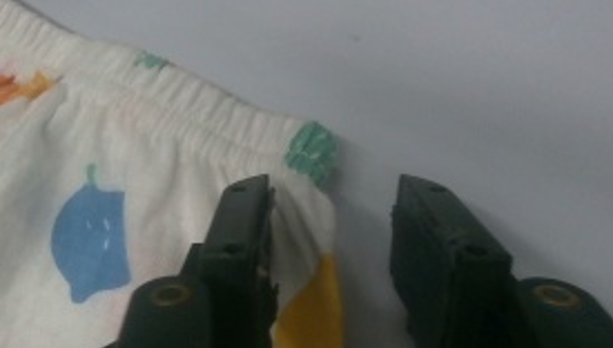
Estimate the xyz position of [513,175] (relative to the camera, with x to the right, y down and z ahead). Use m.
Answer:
(0.048, 0.000, 0.115)

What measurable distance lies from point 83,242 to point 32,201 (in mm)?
16

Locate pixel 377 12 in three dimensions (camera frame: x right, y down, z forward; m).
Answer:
(0.020, -0.046, 0.141)

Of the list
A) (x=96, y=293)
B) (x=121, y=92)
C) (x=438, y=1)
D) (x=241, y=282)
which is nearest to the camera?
(x=241, y=282)

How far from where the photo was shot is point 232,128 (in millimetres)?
107

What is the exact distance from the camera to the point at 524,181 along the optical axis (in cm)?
11.4

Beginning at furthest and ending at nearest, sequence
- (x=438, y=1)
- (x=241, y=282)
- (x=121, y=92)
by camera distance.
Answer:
(x=438, y=1)
(x=121, y=92)
(x=241, y=282)

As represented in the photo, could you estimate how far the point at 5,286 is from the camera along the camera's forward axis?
0.093m

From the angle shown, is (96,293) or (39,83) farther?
(39,83)

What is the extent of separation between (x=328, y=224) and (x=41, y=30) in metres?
0.103

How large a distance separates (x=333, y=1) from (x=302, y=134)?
0.056 meters

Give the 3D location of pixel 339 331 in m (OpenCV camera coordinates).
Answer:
(0.006, 0.028, 0.085)

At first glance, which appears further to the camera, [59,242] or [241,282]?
[59,242]

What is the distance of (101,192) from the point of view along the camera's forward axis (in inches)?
3.97

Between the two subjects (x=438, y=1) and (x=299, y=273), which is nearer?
(x=299, y=273)

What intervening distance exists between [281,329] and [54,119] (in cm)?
7.7

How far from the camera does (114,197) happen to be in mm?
100

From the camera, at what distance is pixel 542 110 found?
0.121 m

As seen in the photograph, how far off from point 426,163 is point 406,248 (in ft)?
0.119

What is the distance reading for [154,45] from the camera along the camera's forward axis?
14.6 cm

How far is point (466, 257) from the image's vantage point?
0.232 ft

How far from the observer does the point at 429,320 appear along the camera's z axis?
0.078m

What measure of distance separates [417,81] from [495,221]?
0.042 m
